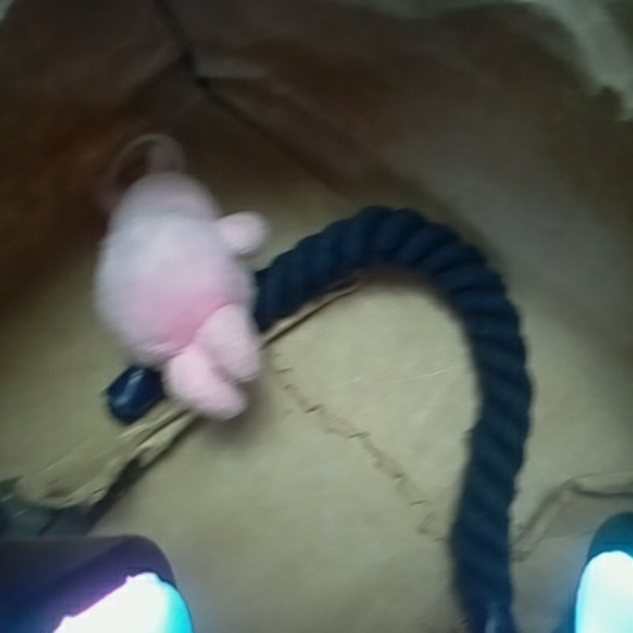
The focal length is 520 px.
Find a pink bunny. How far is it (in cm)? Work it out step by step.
Position in the image: (175, 284)
Edge pixels: (98, 272), (252, 280)
Size in pixels = √((252 − 98)² + (280 − 272)²) = 154 px
True size ≈ 4.0 cm
Depth = focal length × true size ÷ size in pixels = 520 × 4.0 ÷ 154 = 13.5 cm
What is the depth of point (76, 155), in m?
0.18
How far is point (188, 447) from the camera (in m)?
0.17
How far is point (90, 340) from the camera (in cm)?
17.5
